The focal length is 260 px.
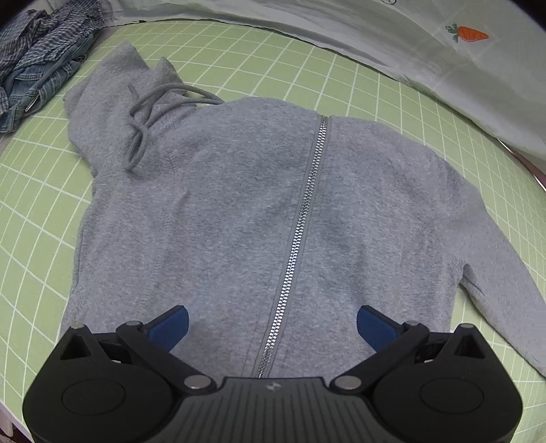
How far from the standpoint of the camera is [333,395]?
5.4 centimetres

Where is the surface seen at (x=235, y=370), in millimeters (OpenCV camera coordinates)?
(-25, 85, 160)

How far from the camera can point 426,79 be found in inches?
12.50

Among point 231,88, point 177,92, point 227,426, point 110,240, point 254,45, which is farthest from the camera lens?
point 254,45

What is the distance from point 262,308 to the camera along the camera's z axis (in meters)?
0.179

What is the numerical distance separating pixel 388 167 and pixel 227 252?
15.9 cm

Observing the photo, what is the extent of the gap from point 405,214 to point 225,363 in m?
0.200

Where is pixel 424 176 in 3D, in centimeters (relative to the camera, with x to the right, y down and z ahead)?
(15.4, -7.2, 21.7)

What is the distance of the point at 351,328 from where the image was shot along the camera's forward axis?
0.586ft

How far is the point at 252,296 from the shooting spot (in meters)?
0.182

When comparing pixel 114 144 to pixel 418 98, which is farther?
pixel 418 98

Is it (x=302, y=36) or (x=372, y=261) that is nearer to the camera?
(x=372, y=261)

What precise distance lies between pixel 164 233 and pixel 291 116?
0.145 m

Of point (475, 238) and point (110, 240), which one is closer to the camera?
point (110, 240)

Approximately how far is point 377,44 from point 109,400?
51.7 cm

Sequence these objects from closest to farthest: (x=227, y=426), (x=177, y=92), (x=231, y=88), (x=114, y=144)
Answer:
(x=227, y=426) < (x=114, y=144) < (x=177, y=92) < (x=231, y=88)

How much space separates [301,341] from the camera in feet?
0.564

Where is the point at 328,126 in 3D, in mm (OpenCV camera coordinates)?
(48, -105, 199)

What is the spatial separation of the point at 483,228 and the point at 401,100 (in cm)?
22.7

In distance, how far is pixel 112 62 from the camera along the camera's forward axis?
21.3cm

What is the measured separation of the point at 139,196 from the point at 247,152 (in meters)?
0.101

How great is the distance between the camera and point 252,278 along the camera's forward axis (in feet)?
0.608

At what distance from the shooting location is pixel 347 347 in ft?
0.570
